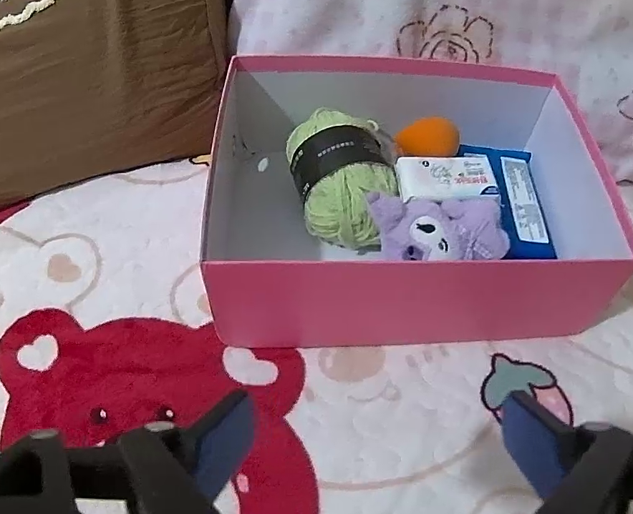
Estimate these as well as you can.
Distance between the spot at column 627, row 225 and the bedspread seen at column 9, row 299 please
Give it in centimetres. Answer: 48.4
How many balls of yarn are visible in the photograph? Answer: There is one ball of yarn.
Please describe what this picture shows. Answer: The picture shows an open pink box holding several small items, including green yarn and a purple plush toy, on a patterned bedspread, with two gripper fingers at the lower edge.
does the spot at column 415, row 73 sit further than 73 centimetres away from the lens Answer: no
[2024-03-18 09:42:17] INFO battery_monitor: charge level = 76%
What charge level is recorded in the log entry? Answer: 76%
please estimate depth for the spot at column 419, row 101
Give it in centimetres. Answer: 44.9
